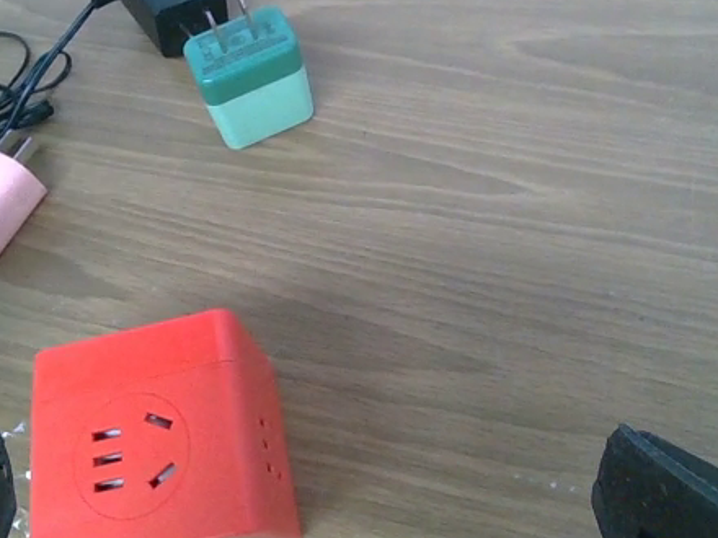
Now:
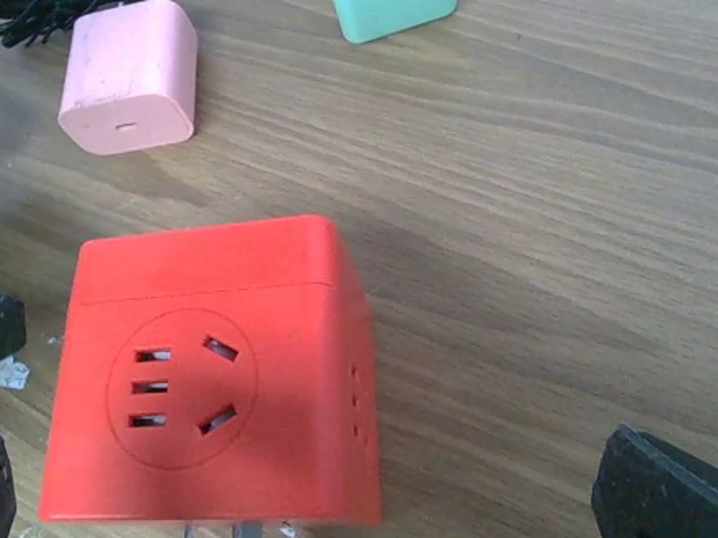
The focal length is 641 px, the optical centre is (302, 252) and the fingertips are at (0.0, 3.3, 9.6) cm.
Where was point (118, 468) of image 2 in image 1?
[90, 525]
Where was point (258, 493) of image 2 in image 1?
[201, 524]
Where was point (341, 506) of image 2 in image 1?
[263, 523]
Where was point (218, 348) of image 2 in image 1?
[156, 421]
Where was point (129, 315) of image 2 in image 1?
[83, 406]
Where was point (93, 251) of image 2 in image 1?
[46, 359]
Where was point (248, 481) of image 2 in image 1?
[192, 518]
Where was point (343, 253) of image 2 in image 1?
[244, 332]
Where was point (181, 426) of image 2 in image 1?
[136, 485]
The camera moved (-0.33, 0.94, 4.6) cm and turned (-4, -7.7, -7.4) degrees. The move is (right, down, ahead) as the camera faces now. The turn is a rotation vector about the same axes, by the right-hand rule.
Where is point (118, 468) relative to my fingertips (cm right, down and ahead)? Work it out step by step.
In image 1: (90, 525)
Lens distortion: small
Without the rotation = (90, 525) rotated by (4, 7.7, 7.4) degrees = (158, 443)
Shift in x = 158 − 118 = 40 px
Pixels from centre = 158 − 302 = -144 px
Depth = (focal length × move right − pixels from centre × move ahead) ÷ shift = (641 × (-0.33) − (-144) × 4.6) ÷ 40 = (-211.53 − (-662.4)) ÷ 40 = 450.87 ÷ 40 = 11.3 cm
Right of the camera = (x − centre x) × depth ÷ focal length = (118 − 302) × 11.3 ÷ 641 = -3.2 cm
Down from the camera = (y − centre y) × depth ÷ focal length = (468 − 252) × 11.3 ÷ 641 = 3.8 cm
From the fingertips = (right, down, depth) − fingertips = (-3.2, 3.8, 11.3) − (0.0, 3.3, 9.6) = (-3.2, 0.5, 1.7) cm
Is that point where the fingertips would close? maybe
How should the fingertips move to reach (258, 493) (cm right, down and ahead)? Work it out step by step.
In image 1: (201, 524)
Lens distortion: small
Without the rotation = (201, 524) rotated by (4, 7.7, 7.4) degrees = (259, 460)
Shift in y = 460 − 493 = -33 px
Pixels from centre = 460 − 252 = 208 px
Depth = (focal length × move down − pixels from centre × move ahead) ÷ shift = (641 × 0.94 − 208 × 4.6) ÷ (-33) = (602.54 − 956.8) ÷ (-33) = -354.26 ÷ (-33) = 10.7 cm
Right of the camera = (x − centre x) × depth ÷ focal length = (258 − 302) × 10.7 ÷ 641 = -0.7 cm
Down from the camera = (y − centre y) × depth ÷ focal length = (493 − 252) × 10.7 ÷ 641 = 4.0 cm
From the fingertips = (right, down, depth) − fingertips = (-0.7, 4.0, 10.7) − (0.0, 3.3, 9.6) = (-0.7, 0.7, 1.1) cm
Is that point where the fingertips would close? maybe
